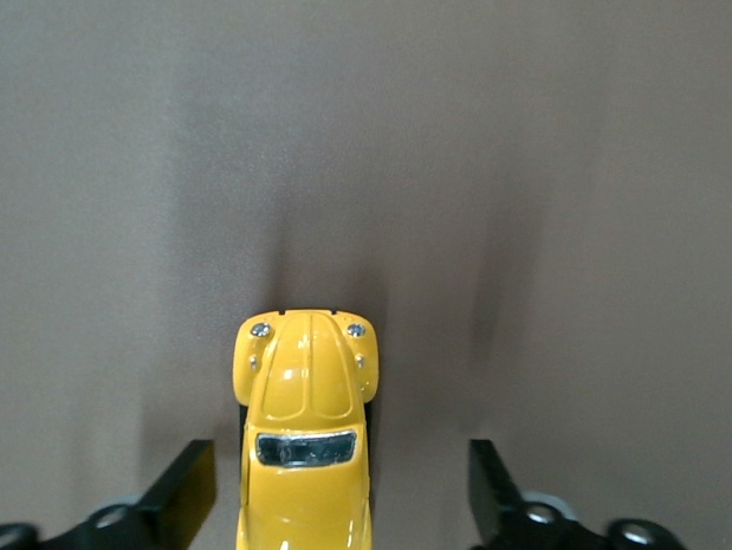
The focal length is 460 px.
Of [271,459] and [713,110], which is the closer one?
[271,459]

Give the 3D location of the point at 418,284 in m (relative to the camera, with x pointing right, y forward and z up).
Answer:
(0.019, 0.166, -0.003)

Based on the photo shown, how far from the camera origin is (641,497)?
0.185 m

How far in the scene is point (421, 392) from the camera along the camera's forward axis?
17.0 cm

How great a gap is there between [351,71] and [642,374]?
0.161 meters

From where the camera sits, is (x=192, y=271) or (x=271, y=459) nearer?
(x=271, y=459)

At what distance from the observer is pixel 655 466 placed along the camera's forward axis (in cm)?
18.5

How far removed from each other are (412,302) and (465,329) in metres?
0.023

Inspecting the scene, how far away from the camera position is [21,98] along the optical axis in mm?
145

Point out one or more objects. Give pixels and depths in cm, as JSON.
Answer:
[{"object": "car", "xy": [303, 438], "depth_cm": 12.7}]

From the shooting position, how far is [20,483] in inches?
6.07

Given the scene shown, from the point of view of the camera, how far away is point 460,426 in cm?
17.3

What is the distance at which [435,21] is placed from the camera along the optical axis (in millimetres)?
159

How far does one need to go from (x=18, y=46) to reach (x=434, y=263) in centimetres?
15.0

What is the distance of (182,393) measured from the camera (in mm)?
158

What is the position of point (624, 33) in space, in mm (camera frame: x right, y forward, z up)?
(96, 168, 90)

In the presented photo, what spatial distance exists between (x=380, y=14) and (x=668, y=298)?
15.3 centimetres

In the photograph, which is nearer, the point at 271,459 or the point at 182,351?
the point at 271,459
